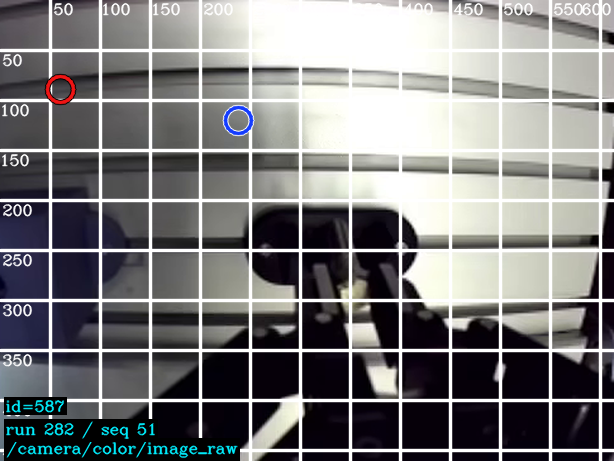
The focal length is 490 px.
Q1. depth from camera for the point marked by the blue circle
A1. approximately 27.0cm

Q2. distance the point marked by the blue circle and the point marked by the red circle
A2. approximately 11.2cm

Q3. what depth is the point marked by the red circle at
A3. approximately 25.6cm

